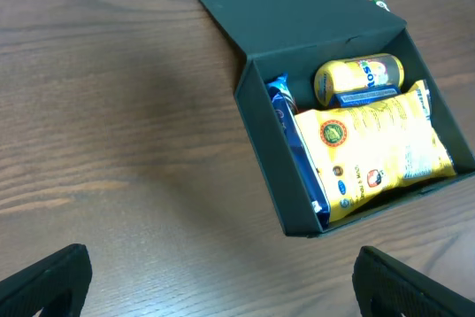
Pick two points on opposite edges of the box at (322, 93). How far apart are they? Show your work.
Real size ~ 21.0 cm
Opposite edges: (244, 122), (421, 58)
Size in the image = sqrt((421 - 244)**2 + (122 - 58)**2) = 188 px
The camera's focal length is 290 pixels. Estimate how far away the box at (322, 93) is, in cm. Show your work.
Distance = focal length * real size / size in the image = 290 * 21.0 / 188 = 32.4 cm
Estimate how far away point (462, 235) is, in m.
0.36
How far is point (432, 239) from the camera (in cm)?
35.2
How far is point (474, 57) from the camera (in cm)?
43.8
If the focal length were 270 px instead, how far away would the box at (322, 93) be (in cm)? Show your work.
Distance = focal length * real size / size in the image = 270 * 21.0 / 188 = 30.2 cm
